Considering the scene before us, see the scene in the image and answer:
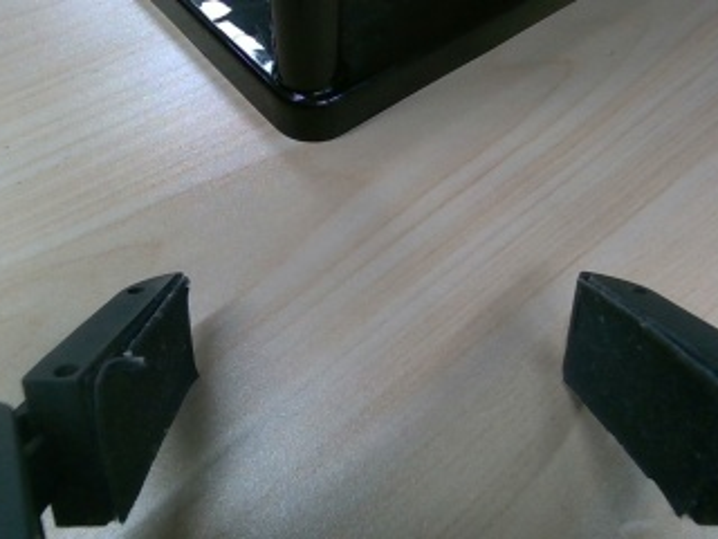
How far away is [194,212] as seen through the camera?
0.392ft

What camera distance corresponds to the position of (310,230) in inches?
4.68

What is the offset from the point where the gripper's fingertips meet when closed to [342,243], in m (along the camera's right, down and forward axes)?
(-0.008, -0.014, 0.004)

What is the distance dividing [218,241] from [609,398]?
8.7 centimetres

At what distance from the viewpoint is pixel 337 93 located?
12.4 centimetres

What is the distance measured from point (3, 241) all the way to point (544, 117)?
0.146m

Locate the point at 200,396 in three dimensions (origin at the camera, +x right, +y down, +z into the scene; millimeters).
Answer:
(-33, 26, 98)

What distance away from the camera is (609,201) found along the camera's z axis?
128 millimetres

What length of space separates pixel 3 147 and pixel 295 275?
0.293ft

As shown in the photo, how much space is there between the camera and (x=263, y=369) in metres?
0.102

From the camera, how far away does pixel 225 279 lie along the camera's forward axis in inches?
4.38

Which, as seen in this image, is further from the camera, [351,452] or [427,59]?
[427,59]

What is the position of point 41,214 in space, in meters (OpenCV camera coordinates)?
(-0.079, -0.014, 0.117)

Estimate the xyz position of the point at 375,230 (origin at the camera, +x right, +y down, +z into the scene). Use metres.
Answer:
(0.004, -0.010, 0.120)

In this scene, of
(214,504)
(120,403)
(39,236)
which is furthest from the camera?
(39,236)

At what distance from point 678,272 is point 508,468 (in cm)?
6.4

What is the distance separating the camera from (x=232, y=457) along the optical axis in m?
0.094

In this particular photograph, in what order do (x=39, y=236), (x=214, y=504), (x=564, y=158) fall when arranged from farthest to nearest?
(x=564, y=158) → (x=39, y=236) → (x=214, y=504)

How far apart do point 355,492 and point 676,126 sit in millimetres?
132

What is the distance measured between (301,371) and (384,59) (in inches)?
3.34

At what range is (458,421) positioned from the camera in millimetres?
100

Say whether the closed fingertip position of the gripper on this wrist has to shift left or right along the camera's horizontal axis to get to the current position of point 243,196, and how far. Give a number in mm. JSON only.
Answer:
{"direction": "left", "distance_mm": 33}

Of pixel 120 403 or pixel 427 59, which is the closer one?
pixel 120 403

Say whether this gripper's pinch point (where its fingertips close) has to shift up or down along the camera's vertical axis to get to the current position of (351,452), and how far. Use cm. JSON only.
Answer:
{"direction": "down", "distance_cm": 2.8}

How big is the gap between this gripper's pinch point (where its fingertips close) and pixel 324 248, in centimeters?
1.8

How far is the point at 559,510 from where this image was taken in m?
0.093

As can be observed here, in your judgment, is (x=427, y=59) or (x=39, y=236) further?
(x=427, y=59)
